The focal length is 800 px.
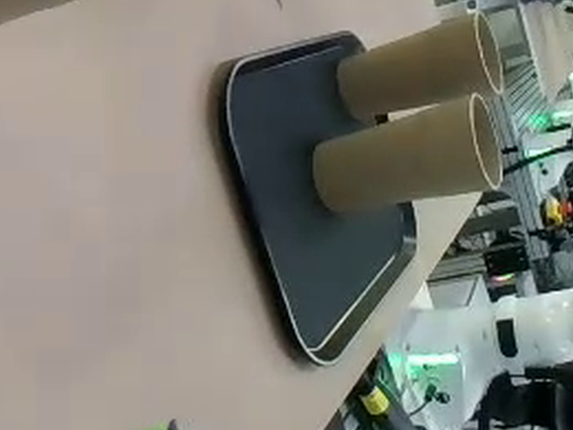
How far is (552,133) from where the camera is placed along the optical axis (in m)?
2.617

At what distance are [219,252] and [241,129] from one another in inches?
4.29

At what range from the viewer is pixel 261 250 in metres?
0.617

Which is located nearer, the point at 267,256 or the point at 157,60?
the point at 157,60

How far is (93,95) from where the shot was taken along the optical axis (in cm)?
47.9

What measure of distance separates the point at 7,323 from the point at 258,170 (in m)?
0.288

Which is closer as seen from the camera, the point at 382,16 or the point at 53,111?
the point at 53,111

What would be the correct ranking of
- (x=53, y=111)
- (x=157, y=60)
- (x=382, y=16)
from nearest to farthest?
(x=53, y=111) → (x=157, y=60) → (x=382, y=16)

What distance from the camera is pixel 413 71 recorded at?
0.763 metres

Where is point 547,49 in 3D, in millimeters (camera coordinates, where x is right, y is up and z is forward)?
(812, 517, 2370)

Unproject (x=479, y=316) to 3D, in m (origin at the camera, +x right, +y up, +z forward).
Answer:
(0.282, -0.153, 1.155)

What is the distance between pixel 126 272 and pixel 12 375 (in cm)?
11.4

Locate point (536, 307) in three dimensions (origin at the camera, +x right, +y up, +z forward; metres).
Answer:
(0.360, -0.139, 1.119)

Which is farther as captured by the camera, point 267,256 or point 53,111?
point 267,256

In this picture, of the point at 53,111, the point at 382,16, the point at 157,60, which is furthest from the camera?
the point at 382,16

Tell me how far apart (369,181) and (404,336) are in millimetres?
551

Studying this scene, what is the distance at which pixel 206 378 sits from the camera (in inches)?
20.78

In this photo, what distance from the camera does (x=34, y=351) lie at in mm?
402

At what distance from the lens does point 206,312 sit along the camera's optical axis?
0.543 metres

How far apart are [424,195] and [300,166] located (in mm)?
111

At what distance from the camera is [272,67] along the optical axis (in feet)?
2.246

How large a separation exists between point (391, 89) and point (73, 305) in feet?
1.473

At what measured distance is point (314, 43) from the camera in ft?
2.425
